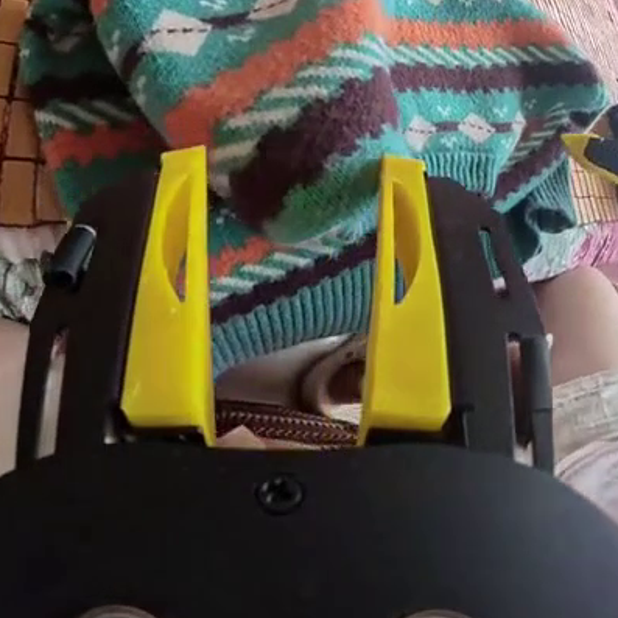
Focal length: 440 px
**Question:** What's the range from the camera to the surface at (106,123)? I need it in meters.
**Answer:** approximately 0.229 metres

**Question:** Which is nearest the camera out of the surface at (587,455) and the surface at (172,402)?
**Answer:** the surface at (172,402)

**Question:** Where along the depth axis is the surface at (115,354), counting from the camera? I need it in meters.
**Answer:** approximately 0.074 metres

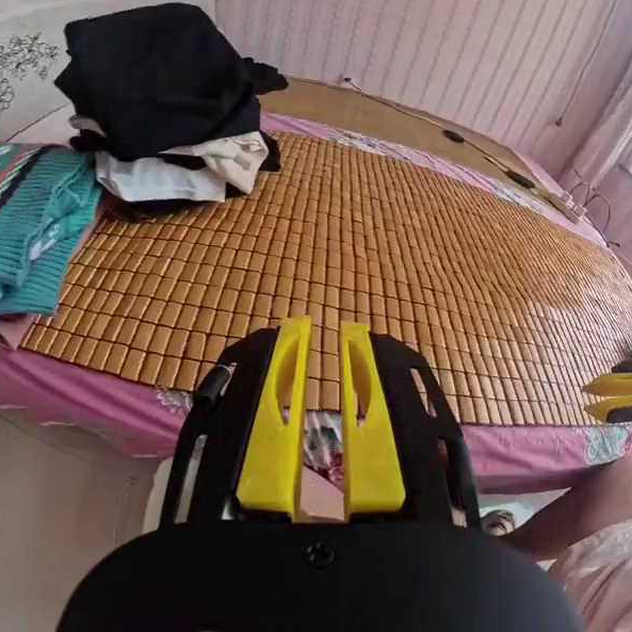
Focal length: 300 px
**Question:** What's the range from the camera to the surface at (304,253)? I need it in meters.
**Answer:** approximately 0.516 metres

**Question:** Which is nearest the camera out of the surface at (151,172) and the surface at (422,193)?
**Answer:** the surface at (151,172)

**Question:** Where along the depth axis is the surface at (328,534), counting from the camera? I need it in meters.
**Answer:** approximately 0.049 metres

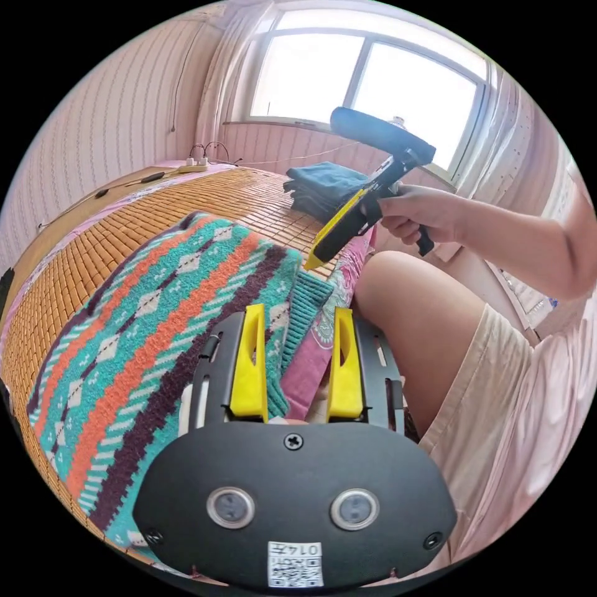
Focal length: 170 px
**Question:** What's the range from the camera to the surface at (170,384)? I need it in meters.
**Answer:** approximately 0.154 metres

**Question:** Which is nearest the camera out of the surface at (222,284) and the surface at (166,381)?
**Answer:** the surface at (166,381)

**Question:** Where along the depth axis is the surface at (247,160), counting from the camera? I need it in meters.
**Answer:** approximately 1.411 metres

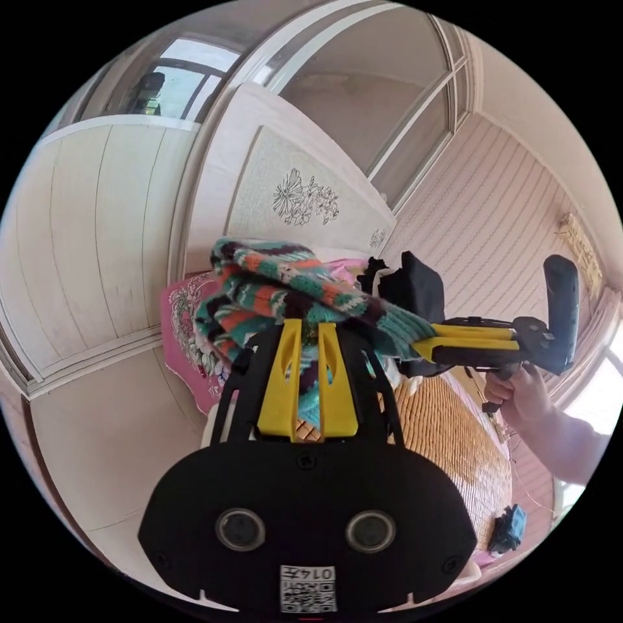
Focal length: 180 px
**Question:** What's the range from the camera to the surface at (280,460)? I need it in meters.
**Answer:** approximately 0.045 metres

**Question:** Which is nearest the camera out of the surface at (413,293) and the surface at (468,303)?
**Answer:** the surface at (413,293)

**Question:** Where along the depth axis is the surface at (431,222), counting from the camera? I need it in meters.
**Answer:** approximately 1.540 metres

